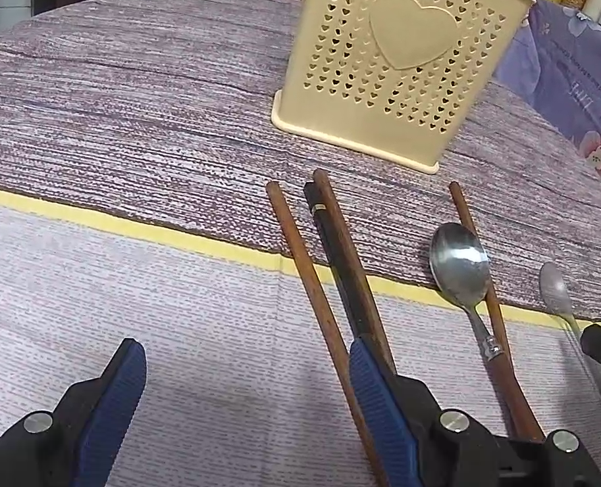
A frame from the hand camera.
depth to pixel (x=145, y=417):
129 millimeters
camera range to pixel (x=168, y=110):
256 millimeters
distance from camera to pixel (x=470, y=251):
216 millimeters
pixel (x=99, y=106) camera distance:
241 millimeters
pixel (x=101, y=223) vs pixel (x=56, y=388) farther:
pixel (x=101, y=223)
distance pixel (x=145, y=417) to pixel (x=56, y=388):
36 millimeters
